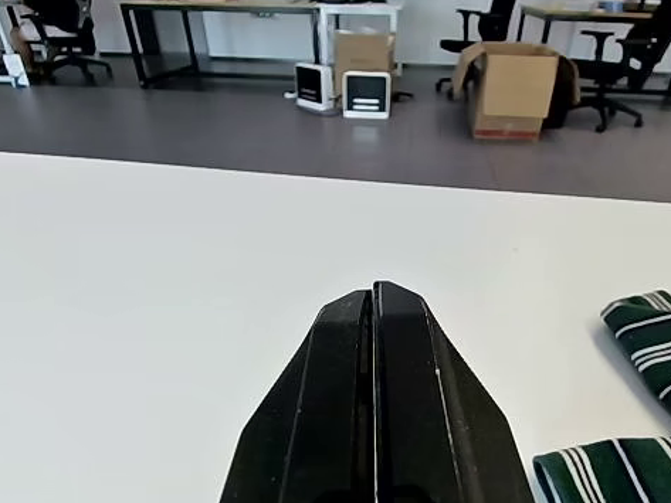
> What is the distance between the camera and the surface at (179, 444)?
20.9 cm
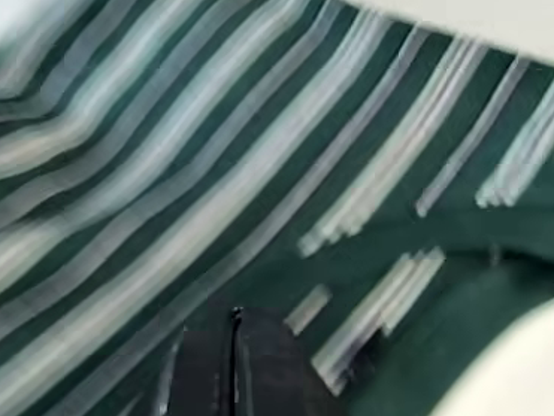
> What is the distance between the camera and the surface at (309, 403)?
6.1 cm
